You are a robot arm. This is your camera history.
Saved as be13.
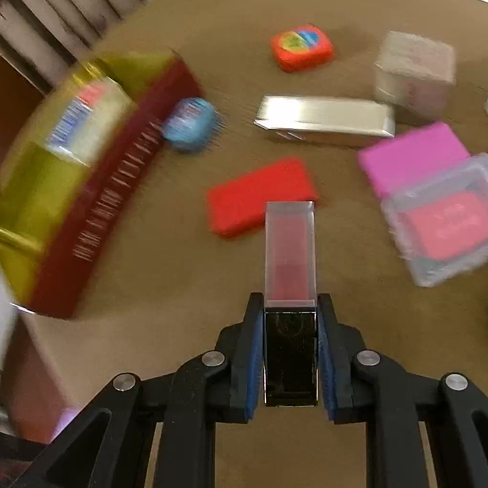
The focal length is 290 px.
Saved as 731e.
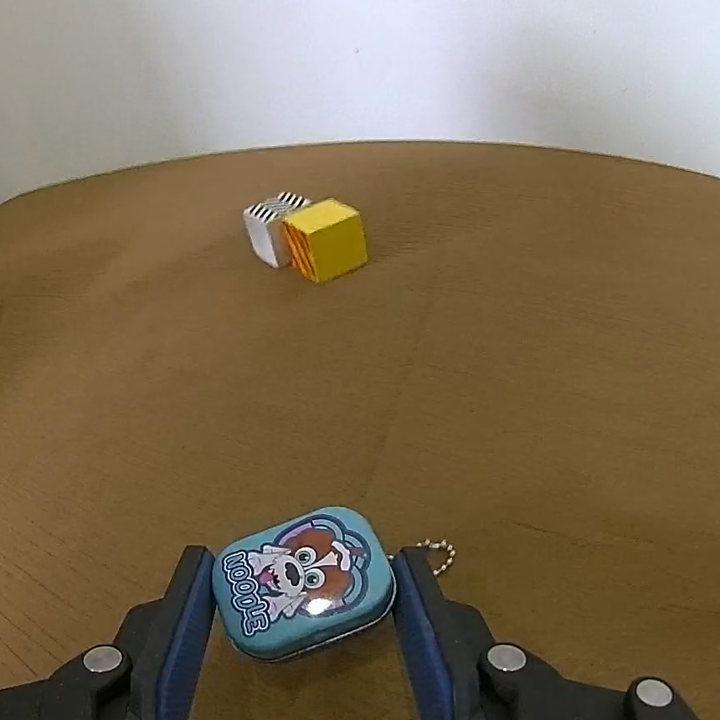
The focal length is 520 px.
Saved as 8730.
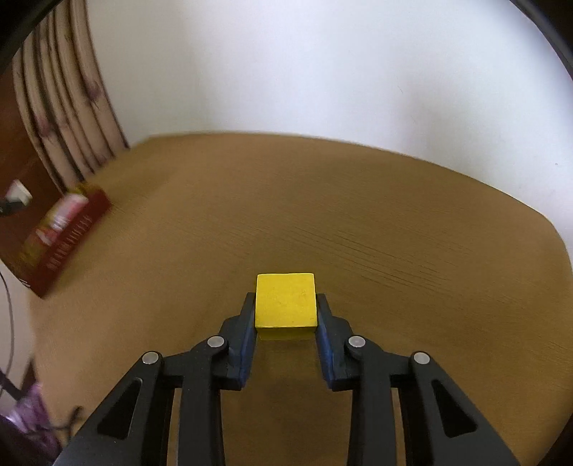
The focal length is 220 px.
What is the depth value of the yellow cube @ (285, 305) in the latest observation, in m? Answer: 0.10
